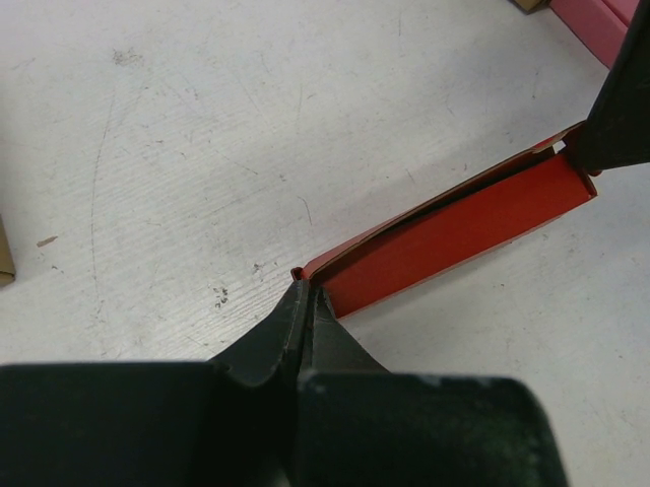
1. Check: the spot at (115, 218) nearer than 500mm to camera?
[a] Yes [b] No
a
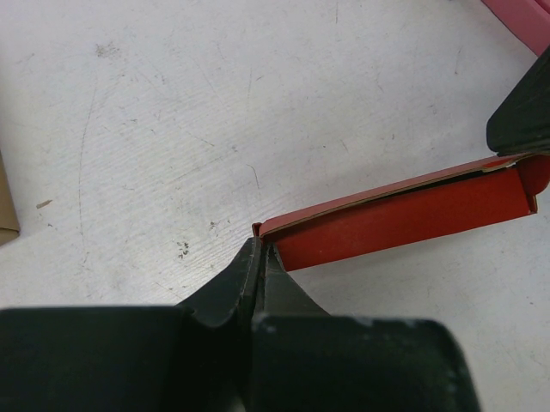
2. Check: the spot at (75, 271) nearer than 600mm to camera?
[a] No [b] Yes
b
